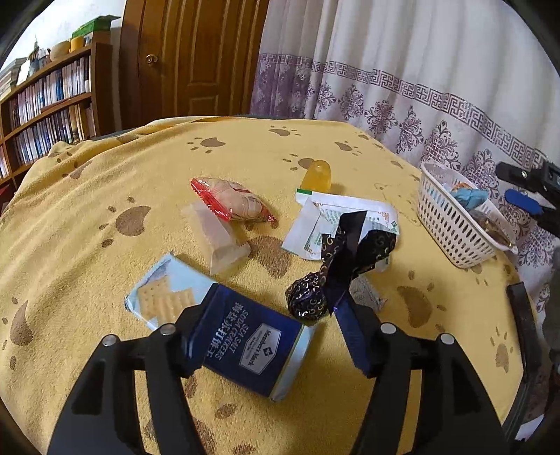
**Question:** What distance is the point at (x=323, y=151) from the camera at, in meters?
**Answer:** About 0.361 meters

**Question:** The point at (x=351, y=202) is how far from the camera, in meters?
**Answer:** About 0.197 meters

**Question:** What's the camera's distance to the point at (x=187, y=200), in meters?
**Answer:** About 0.213 meters

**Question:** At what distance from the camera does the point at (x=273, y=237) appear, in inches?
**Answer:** About 7.7 inches

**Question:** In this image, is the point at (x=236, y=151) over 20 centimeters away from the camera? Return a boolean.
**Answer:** True

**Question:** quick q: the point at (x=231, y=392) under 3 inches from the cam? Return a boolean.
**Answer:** False

